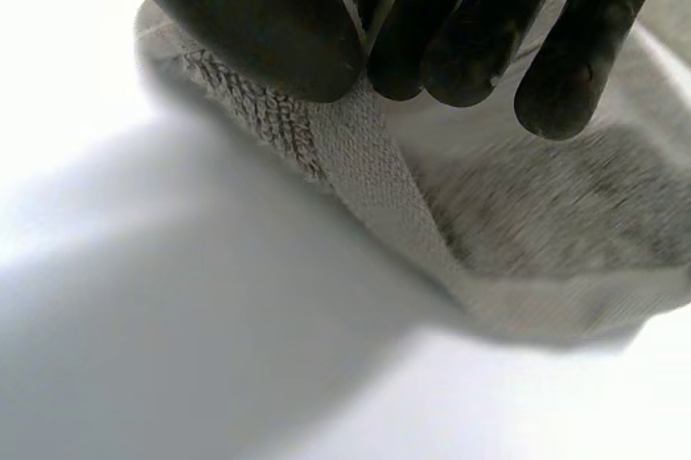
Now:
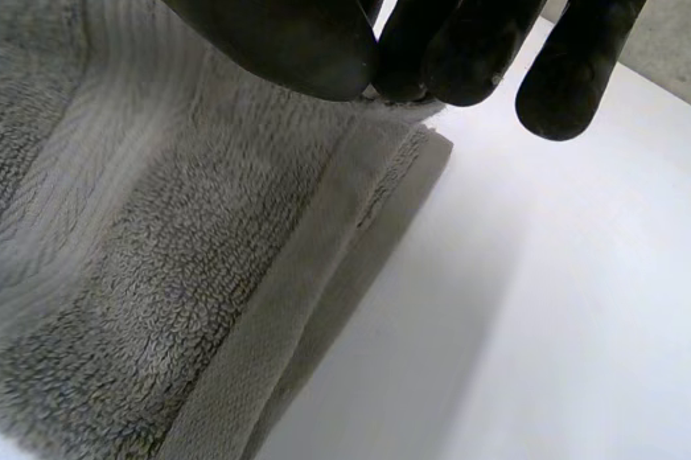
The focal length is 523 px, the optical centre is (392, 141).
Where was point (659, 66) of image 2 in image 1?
out of view
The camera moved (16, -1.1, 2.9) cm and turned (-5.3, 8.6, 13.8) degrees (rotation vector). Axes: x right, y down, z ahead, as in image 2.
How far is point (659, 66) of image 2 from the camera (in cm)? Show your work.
Same point in image 1: out of view, so can't triangulate
Estimated depth ≈ 56.1 cm
